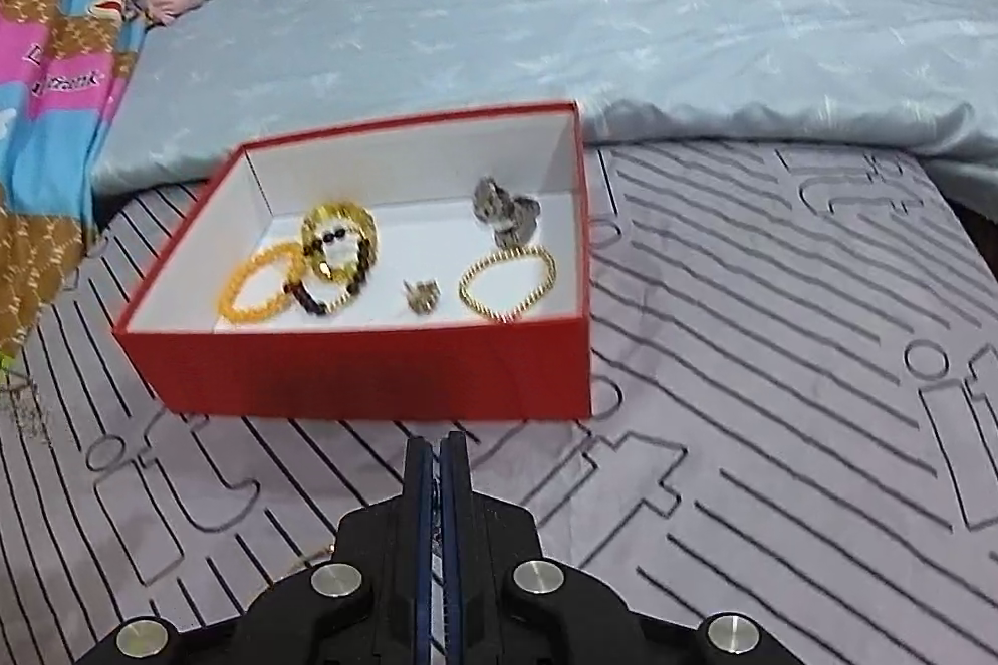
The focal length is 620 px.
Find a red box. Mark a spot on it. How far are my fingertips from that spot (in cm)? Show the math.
Where the fingertips would meet: at (442, 475), depth ≈ 12.9 cm
Red box: at (375, 359), depth ≈ 25.8 cm
Forward = object depth - fingertip depth = 25.8 - 12.9 = 12.9 cm
Right of the fingertips ≈ -2.7 cm
Down from the fingertips ≈ -1.3 cm
Total distance = sqrt(forward^2 + right^2 + down^2) = sqrt(12.9^2 + (-2.7)^2 + (-1.3)^2) = 13.2 cm
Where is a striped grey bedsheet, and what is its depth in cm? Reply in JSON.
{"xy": [826, 441], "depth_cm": 23.0}
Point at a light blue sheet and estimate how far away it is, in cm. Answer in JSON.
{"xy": [671, 6], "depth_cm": 52.3}
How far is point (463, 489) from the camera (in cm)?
10.2
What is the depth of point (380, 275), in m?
0.372
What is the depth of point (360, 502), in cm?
26.6
